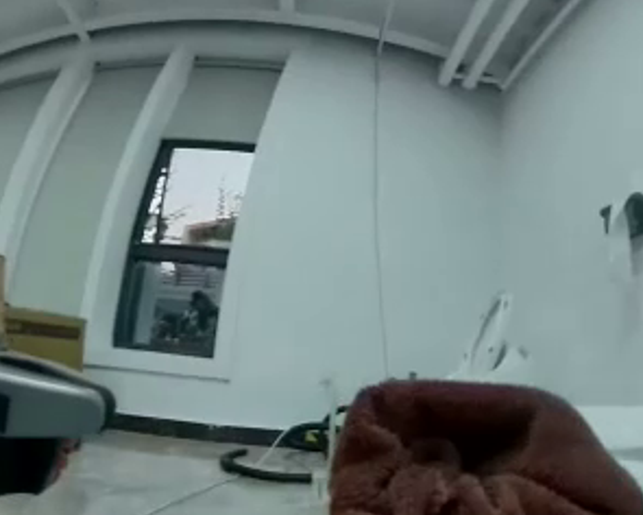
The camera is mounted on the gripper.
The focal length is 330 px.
<question>Is the spot at 234,435 out past 2 ft from the camera? True or false?</question>
<answer>true</answer>
<question>Which object lies further away from the lens, the spot at 578,173 or the spot at 613,505?</question>
<answer>the spot at 578,173</answer>
<question>For this image, determine the depth of the spot at 515,494.</question>
<answer>0.2 ft</answer>
<question>How much greater is the camera distance to the spot at 469,199 than to the spot at 572,177?</question>
<answer>2.5 ft</answer>
<question>Compute the depth of the spot at 328,348 in camera coordinates.</question>
<answer>5.8 ft</answer>
<question>I'd like to know the distance between the spot at 328,348 and the spot at 572,177.</question>
<answer>4.9 ft</answer>
